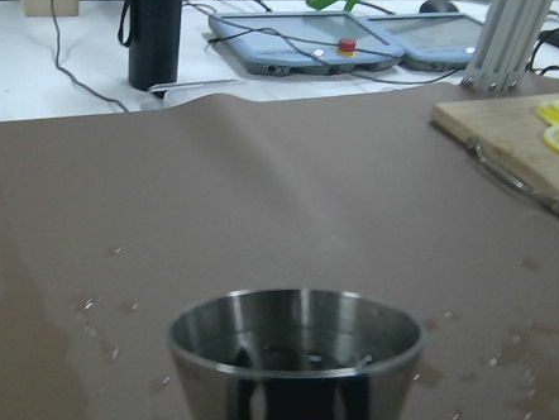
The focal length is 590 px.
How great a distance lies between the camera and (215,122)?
1.759 feet

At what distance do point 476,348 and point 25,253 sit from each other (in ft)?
0.910

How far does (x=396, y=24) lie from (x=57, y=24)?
647 millimetres

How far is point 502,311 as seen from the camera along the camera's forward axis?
38.5cm

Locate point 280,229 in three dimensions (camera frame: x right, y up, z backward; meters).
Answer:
(0.000, -0.014, -0.420)

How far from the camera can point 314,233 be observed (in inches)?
16.64

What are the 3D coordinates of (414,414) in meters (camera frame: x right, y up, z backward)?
(0.069, -0.104, -0.306)

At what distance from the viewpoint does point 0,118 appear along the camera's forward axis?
69.9 cm

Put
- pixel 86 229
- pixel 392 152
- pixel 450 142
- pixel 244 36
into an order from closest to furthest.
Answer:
pixel 86 229 < pixel 392 152 < pixel 450 142 < pixel 244 36

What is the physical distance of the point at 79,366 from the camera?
0.960 ft

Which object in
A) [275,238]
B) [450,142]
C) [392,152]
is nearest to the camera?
[275,238]

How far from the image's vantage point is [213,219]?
0.417 m

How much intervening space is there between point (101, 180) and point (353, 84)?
60.6cm

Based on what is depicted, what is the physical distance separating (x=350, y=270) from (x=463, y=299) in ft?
0.242

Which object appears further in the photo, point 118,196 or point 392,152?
point 392,152

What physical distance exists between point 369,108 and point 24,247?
1.272 feet

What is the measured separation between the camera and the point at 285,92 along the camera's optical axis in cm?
88.6

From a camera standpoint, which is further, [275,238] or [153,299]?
[275,238]

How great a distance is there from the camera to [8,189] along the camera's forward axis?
16.06 inches

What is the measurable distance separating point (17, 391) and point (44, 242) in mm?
116

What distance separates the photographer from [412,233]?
1.453 feet

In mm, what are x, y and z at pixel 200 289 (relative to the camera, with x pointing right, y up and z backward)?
(-48, -48, -356)

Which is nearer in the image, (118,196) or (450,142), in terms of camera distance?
(118,196)
